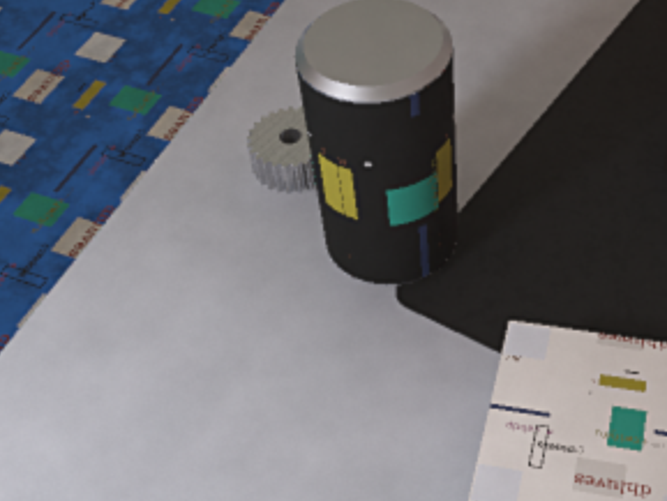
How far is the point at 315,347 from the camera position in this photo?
52.9cm

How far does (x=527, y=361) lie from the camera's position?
47.0 cm

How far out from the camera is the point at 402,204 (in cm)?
50.3

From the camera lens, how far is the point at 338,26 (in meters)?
0.486

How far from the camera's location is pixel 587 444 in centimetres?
44.0

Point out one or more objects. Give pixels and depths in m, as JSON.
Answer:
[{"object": "can", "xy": [381, 137], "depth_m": 0.473}, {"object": "gear", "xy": [282, 151], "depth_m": 0.593}]

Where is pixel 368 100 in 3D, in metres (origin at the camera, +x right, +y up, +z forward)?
(0.014, 0.060, 0.459)

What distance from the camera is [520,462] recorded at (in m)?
0.438

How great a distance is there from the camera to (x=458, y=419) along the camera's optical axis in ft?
1.619

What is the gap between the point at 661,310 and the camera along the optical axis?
520mm
